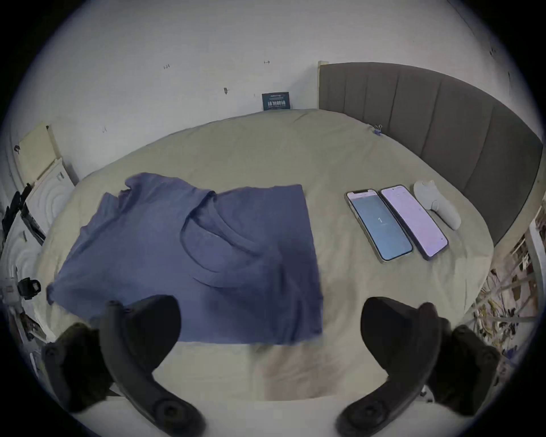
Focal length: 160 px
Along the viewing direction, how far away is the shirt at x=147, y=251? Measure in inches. ~8.5 inches
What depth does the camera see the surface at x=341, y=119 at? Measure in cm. ~54.6 centimeters
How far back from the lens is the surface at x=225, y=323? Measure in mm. ~154 millimeters
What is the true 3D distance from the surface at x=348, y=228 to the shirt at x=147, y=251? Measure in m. ~0.328 meters
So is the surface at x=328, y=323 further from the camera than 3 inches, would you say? Yes
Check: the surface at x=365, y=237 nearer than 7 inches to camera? No
